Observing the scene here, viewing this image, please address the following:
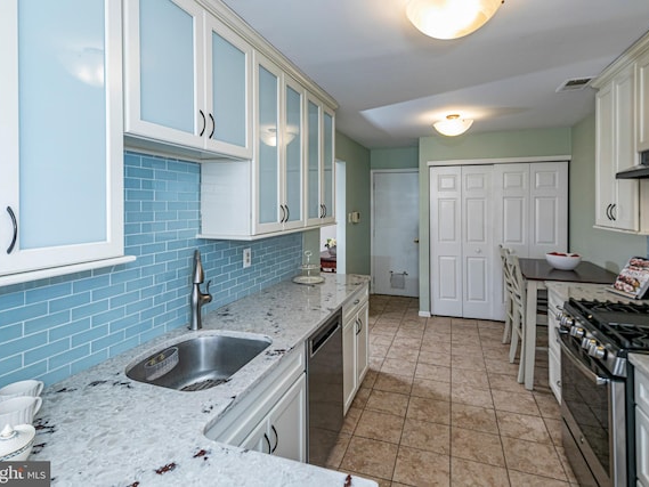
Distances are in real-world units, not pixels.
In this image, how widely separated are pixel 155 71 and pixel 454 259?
419 cm

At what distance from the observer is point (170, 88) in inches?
53.2

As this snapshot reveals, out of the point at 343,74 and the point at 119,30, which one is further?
the point at 343,74

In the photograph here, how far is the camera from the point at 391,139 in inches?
192

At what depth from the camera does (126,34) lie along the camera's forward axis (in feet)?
3.82

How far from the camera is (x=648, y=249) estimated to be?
2536 millimetres

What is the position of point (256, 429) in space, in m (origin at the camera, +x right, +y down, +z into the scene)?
(-0.24, 0.66, 1.28)

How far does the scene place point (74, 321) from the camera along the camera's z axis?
132 cm

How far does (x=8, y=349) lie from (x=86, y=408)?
0.31 metres

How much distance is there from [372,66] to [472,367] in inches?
105

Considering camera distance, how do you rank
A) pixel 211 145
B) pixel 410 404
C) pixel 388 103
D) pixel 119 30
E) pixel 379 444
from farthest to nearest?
1. pixel 388 103
2. pixel 410 404
3. pixel 379 444
4. pixel 211 145
5. pixel 119 30

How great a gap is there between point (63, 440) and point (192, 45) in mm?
1403

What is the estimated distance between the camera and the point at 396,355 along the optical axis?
11.6ft

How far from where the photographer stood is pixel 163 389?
47.0 inches

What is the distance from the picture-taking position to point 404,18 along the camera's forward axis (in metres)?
1.76

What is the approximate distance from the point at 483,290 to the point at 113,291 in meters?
4.28

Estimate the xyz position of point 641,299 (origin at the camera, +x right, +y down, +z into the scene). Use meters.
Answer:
(1.96, 0.34, 2.16)

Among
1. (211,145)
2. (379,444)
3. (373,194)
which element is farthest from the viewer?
(373,194)

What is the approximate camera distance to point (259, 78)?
1.95 metres

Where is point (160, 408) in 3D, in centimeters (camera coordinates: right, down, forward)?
(-48, 49, 108)

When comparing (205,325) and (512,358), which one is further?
(512,358)

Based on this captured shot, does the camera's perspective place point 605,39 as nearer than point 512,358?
Yes

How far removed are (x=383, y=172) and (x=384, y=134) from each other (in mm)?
1300
